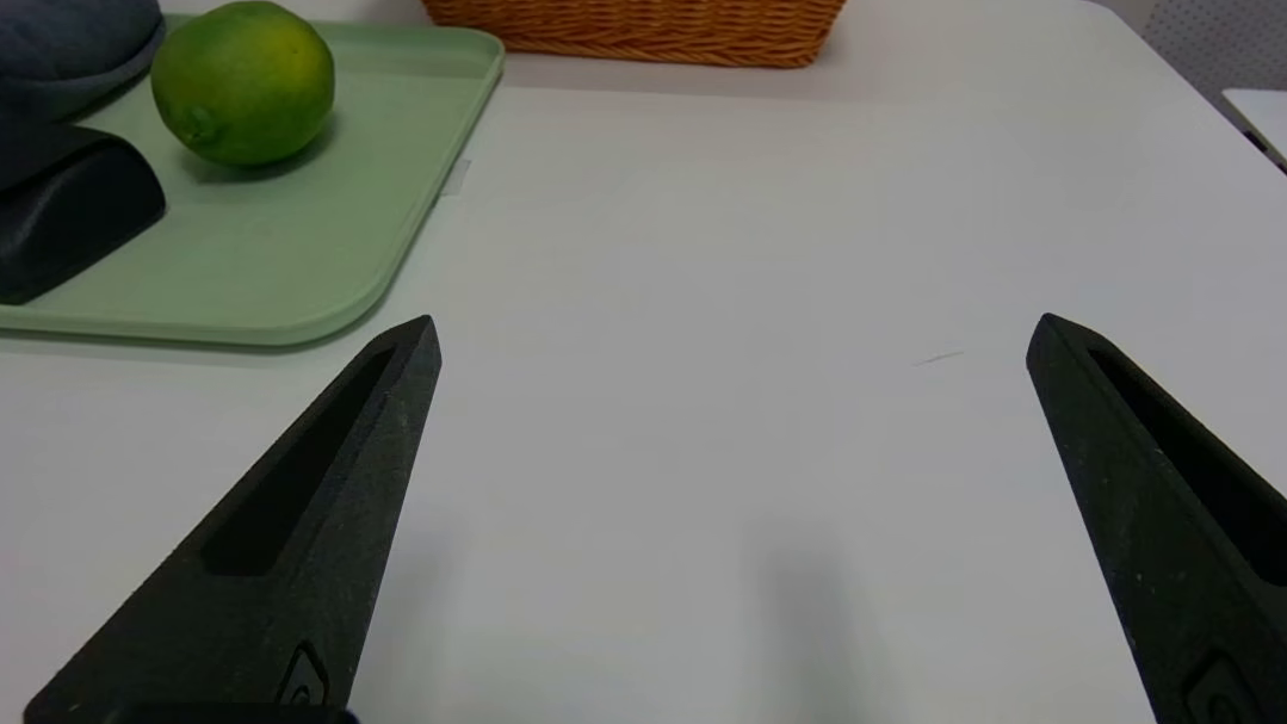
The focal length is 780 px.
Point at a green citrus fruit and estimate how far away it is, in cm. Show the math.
Position in the image: (241, 81)
Edge pixels: (158, 111), (333, 58)
Size in the image = sqrt((333 - 158)^2 + (111 - 58)^2) = 183 px
Actual size: about 7.1 cm
Distance from the camera = focal length * actual size / size in the image = 780 * 7.1 / 183 = 30.3 cm
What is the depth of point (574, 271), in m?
0.296
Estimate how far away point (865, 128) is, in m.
0.392
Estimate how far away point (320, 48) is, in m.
0.329
